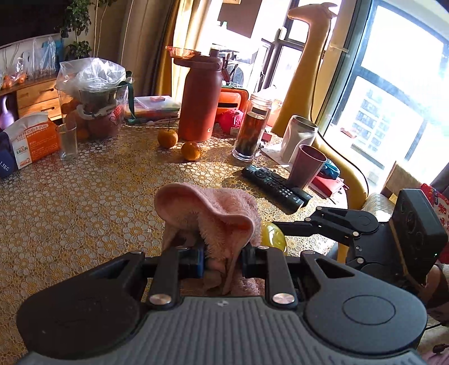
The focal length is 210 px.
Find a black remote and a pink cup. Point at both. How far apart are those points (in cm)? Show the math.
Black remote: at (276, 188), depth ≈ 46.0 cm
Pink cup: at (306, 166), depth ≈ 46.6 cm
Gap in the image plane ≈ 9.2 cm
Depth gap = 46.6 − 46.0 = 0.6 cm
Distance = √(gap in the image plane² + depth gap²) = √(9.2² + 0.6²) = 9.2 cm
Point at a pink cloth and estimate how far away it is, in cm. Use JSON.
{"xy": [213, 213], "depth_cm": 12.3}
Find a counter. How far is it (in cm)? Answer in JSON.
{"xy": [84, 202], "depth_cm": 31.4}
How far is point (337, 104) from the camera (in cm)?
107.4
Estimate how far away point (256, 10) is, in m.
1.718
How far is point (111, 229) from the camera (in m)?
0.290
